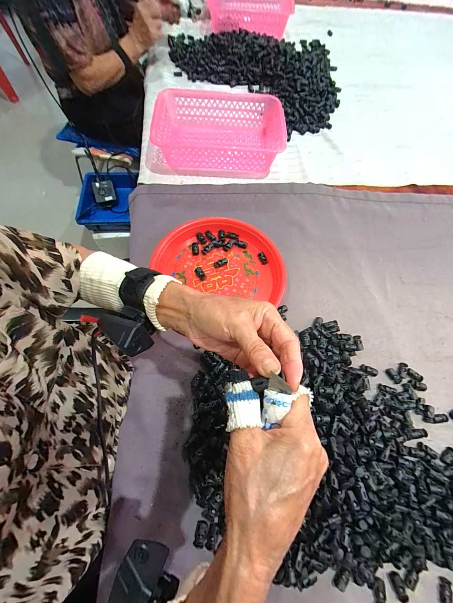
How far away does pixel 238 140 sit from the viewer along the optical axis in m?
0.664

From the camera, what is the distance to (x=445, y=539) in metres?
0.328

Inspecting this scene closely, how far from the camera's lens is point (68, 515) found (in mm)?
275

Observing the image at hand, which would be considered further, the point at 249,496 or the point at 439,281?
the point at 439,281

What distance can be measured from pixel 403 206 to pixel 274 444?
0.681 metres

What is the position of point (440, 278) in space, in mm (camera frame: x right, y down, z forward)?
(465, -51, 515)

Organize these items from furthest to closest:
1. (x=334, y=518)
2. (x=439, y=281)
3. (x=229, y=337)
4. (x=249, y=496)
1. (x=439, y=281)
2. (x=334, y=518)
3. (x=229, y=337)
4. (x=249, y=496)

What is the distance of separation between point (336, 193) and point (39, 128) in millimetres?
1655

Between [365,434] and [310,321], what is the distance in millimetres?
197

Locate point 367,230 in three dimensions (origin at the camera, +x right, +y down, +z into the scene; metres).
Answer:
(0.325, -0.165, 0.548)

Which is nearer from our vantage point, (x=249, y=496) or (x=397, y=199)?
(x=249, y=496)

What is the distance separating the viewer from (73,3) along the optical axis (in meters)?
0.620

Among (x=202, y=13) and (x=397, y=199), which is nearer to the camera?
(x=397, y=199)

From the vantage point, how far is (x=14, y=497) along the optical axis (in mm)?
211

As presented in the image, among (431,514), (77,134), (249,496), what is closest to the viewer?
(249,496)

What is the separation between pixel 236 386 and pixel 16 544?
25.3cm

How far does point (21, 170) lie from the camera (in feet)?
4.273

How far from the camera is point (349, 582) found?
1.023 feet

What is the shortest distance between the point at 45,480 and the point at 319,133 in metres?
0.936

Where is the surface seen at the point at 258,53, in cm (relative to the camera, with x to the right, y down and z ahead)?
(10.3, -80.1, 76.5)

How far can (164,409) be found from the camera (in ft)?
1.256

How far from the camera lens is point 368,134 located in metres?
0.695

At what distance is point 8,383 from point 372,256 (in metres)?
0.627
